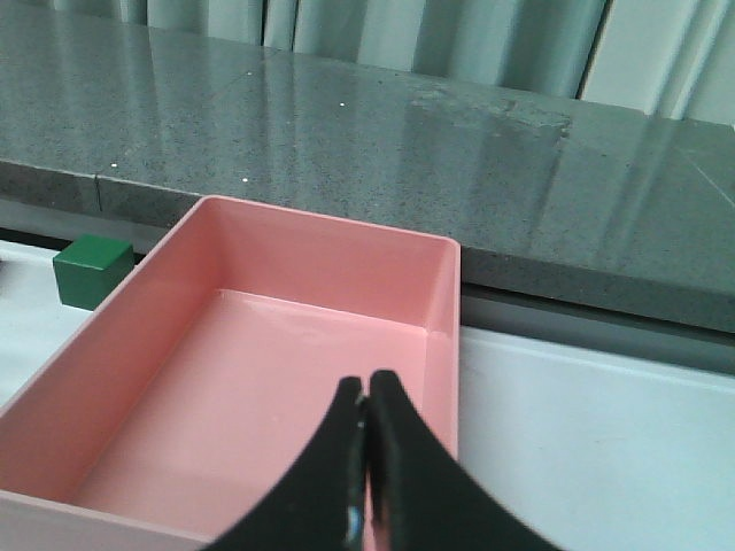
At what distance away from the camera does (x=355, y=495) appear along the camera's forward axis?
73mm

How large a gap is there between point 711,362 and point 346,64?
76.7 centimetres

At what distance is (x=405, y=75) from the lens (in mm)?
1051

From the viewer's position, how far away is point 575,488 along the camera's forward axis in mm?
427

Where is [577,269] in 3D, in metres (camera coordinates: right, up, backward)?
(0.194, -0.006, -0.518)

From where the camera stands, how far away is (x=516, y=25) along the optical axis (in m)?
1.017

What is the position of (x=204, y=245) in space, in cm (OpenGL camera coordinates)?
(-14.5, 1.6, -51.7)

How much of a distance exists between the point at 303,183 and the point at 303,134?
145 mm

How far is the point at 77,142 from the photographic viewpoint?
0.596 metres

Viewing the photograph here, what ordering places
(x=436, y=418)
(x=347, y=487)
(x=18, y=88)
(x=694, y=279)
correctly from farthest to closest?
(x=18, y=88)
(x=694, y=279)
(x=436, y=418)
(x=347, y=487)

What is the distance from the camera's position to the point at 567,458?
44.9 cm

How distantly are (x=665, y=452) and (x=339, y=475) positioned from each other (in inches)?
18.94

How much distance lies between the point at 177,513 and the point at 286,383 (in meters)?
0.133

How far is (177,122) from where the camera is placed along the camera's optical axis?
0.686m

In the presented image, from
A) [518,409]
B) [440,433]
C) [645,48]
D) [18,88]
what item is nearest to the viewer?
[440,433]

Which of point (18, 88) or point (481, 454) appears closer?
point (481, 454)

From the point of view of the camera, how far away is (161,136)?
64.1cm

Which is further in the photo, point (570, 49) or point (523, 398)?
point (570, 49)

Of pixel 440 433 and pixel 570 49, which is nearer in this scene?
pixel 440 433

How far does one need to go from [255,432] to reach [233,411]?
27 millimetres

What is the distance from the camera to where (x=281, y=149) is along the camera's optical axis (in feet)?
2.160

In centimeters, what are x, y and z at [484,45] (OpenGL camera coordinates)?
(22.2, 40.0, -105.0)

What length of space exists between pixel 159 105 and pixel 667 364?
2.165 feet
